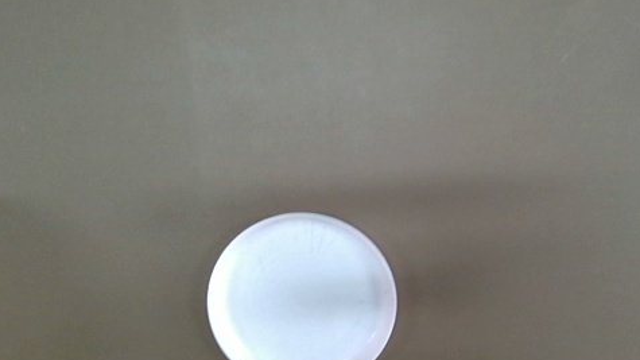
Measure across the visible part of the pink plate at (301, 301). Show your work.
Physical span ~ 18.7 cm
Edges: (206, 302), (396, 302)
Apparent span = 396 - 206 = 190 px
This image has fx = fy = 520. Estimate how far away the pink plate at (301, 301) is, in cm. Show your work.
Distance = focal length * physical span / apparent span = 520 * 18.7 / 190 = 51.2 cm
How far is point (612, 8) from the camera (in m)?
0.477
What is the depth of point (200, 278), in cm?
52.0
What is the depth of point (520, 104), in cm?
49.4
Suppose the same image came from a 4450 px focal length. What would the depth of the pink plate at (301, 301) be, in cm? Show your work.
Distance = focal length * physical span / apparent span = 4450 * 18.7 / 190 = 438.0 cm
